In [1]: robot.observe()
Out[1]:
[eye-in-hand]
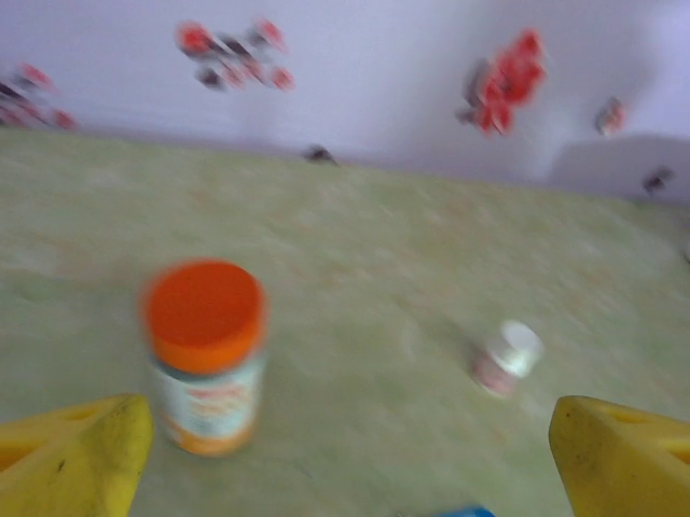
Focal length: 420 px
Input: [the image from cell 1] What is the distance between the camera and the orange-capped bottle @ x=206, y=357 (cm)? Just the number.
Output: 17.3
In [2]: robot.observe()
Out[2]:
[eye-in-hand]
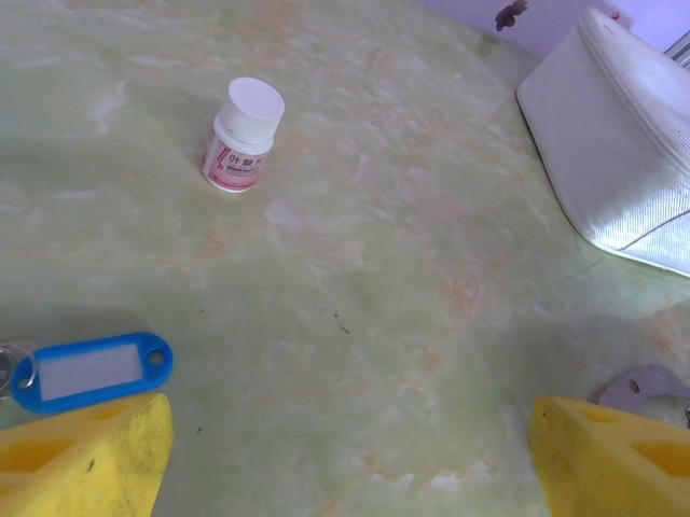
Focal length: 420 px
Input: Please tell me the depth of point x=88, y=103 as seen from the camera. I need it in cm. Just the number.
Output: 20.3
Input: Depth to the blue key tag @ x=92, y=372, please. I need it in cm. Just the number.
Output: 14.4
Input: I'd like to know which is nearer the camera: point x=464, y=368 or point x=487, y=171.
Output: point x=464, y=368
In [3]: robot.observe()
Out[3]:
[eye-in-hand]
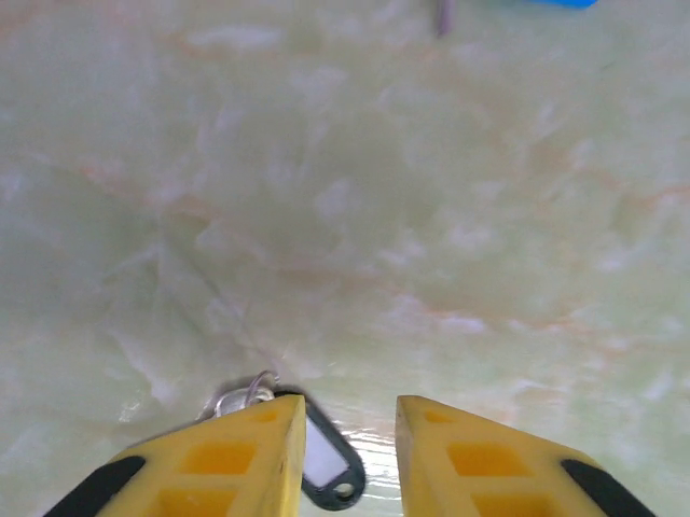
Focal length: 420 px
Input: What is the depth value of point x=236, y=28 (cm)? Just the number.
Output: 13.9
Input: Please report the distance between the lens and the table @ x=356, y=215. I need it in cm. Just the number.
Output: 14.6
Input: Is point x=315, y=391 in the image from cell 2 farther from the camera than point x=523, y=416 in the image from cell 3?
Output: yes
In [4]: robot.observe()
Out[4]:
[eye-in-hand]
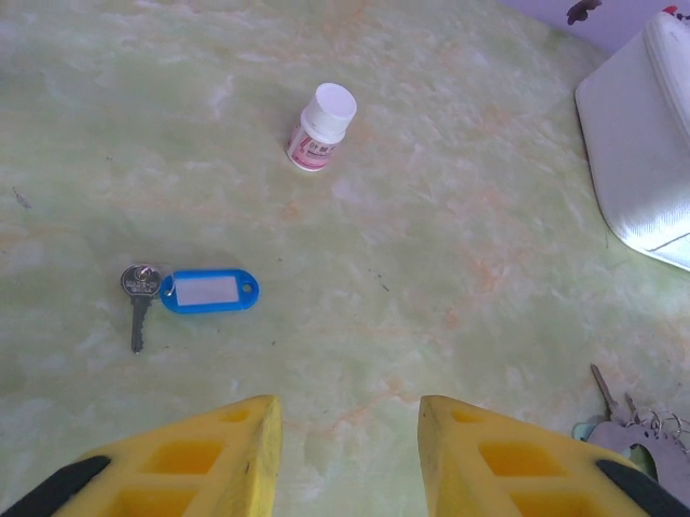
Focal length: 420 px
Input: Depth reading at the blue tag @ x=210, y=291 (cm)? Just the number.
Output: 21.1
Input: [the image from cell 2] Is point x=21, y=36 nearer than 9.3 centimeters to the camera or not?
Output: no
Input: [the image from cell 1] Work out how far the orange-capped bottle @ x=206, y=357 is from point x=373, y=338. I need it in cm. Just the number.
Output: 17.2
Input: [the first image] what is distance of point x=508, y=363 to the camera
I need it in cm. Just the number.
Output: 28.5
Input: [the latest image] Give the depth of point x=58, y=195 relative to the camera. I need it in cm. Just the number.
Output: 20.4
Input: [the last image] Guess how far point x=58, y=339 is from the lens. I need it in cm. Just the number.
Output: 18.0
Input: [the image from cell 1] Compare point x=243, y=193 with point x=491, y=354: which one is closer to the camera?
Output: point x=491, y=354
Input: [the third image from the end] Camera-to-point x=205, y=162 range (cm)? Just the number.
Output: 21.0
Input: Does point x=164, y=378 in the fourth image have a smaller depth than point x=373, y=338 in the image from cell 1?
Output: yes
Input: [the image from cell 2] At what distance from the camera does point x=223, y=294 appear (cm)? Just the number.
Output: 18.6
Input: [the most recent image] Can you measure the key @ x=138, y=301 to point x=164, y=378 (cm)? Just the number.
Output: 3.8
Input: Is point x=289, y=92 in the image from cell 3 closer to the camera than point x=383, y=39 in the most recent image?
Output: yes
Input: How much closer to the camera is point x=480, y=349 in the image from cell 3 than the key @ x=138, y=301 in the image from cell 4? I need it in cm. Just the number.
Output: 4.5
